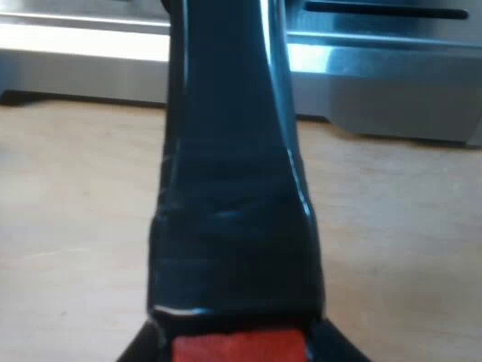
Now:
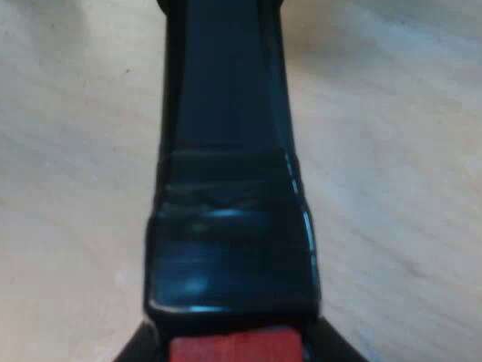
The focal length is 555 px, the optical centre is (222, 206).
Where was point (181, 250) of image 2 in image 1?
moved
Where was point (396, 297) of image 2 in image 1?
out of view
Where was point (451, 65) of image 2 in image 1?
[324, 229]
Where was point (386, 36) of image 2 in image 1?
hidden
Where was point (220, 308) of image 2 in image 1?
moved
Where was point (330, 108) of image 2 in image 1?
hidden
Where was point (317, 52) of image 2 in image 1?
hidden
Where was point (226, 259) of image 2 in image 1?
moved
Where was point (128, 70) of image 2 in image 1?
[61, 315]
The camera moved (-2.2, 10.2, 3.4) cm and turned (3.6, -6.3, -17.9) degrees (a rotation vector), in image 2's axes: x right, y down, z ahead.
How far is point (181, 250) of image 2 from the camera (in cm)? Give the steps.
In image 1: it moved, so can't triangulate
Depth by eye ≈ 8.4 cm
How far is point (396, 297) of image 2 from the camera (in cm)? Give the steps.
In image 1: out of view, so can't triangulate
Depth by eye ≈ 18.7 cm
